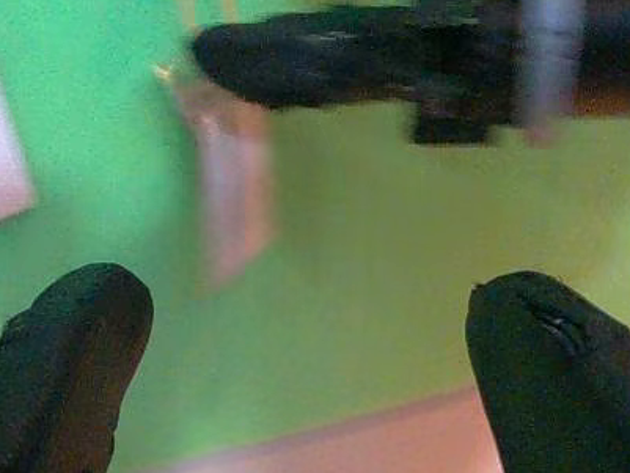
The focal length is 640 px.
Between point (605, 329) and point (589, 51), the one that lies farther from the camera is point (589, 51).
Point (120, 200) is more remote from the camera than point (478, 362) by 148 millimeters.
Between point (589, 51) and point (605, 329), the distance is 117 millimeters.
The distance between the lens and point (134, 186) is 248 millimeters.
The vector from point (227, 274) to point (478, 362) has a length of 193 millimeters.
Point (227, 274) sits 283 millimeters from the camera.
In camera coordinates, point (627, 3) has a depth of 170 millimeters.
